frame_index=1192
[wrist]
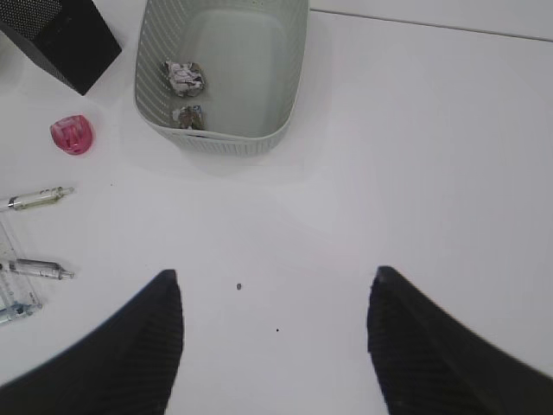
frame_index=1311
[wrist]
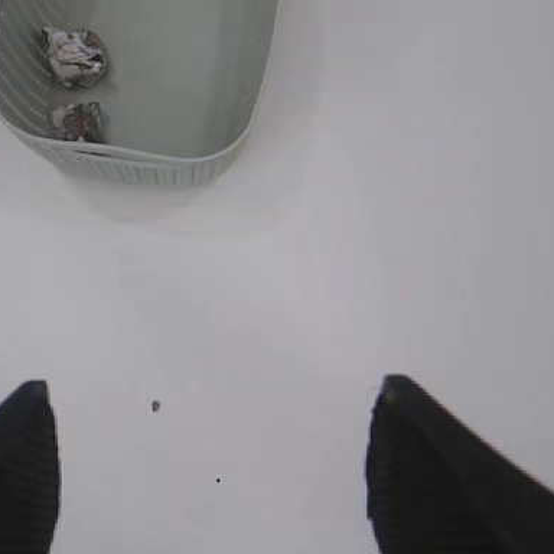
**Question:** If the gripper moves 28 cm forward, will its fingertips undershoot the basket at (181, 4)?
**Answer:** Yep.

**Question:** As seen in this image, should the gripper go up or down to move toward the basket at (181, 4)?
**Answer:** Up.

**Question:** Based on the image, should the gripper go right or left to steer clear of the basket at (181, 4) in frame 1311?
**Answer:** Right.

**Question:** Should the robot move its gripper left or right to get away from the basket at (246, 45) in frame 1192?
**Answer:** Right.

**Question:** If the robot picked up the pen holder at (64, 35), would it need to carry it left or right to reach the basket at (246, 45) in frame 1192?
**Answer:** Right.

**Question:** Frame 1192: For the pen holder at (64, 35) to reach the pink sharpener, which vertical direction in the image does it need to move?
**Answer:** Down.

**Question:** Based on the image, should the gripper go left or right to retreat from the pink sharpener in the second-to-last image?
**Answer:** Right.

